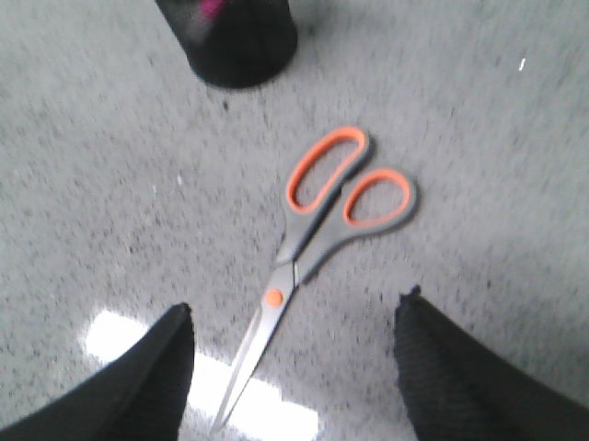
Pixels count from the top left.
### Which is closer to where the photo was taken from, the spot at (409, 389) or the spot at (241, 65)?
the spot at (409, 389)

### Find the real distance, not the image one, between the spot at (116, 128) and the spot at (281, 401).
21.5 cm

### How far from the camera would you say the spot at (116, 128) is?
32.2 cm

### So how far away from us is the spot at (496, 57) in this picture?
29.6 cm

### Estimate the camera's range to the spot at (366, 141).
27.6 cm

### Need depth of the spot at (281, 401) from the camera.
25.1 cm

